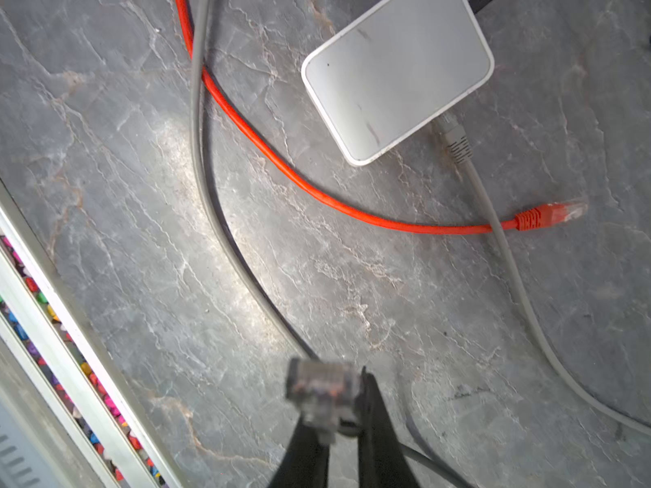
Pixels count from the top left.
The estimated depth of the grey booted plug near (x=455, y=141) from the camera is 174 mm.
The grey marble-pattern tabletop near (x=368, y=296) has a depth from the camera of 209 mm.
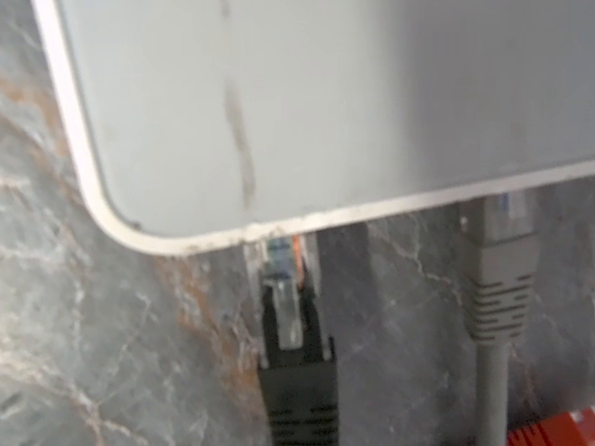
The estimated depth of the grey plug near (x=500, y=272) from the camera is 87 mm.
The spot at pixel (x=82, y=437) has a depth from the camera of 97 mm.
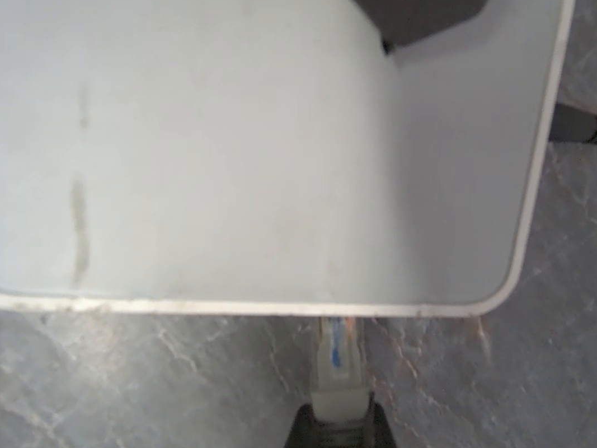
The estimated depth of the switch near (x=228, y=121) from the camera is 65 mm.
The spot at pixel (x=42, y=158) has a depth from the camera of 69 mm.
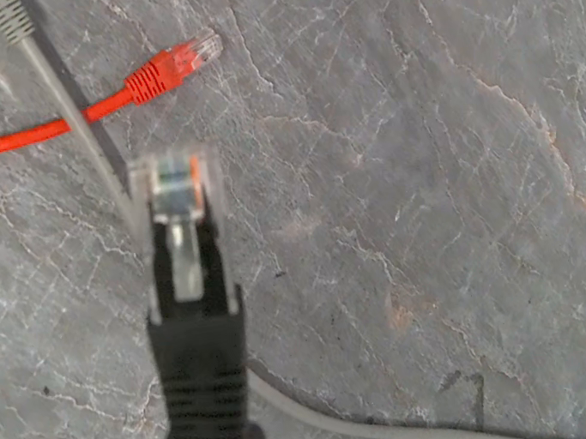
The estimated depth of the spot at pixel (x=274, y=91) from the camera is 267 mm.
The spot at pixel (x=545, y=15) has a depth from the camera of 367 mm.
